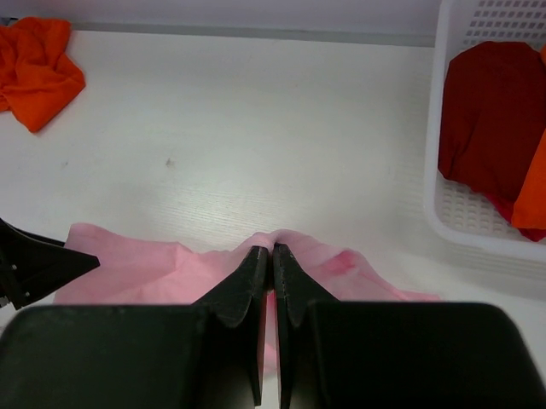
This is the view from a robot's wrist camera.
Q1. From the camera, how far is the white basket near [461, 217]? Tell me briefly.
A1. Approximately 441 millimeters.

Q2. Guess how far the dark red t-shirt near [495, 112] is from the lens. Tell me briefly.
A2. That's 396 millimeters.

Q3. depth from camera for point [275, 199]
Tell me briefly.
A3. Looks like 495 millimeters.

